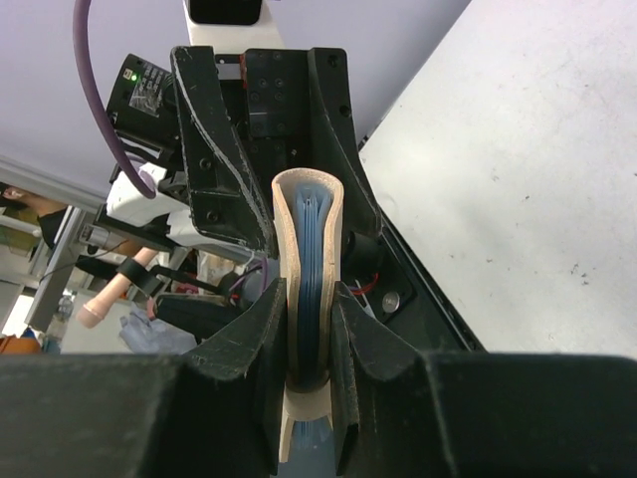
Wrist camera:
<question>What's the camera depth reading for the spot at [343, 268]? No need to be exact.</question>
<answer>55 centimetres</answer>
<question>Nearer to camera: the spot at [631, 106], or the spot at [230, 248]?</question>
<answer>the spot at [631, 106]</answer>
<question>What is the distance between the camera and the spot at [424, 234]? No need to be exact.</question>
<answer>53 centimetres</answer>
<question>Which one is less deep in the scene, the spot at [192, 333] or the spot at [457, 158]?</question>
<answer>the spot at [457, 158]</answer>
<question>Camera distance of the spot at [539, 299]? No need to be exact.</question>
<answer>38 centimetres</answer>
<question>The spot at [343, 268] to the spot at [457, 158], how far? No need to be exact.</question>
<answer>22 centimetres</answer>
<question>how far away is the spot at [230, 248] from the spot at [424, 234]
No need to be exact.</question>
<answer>45 centimetres</answer>
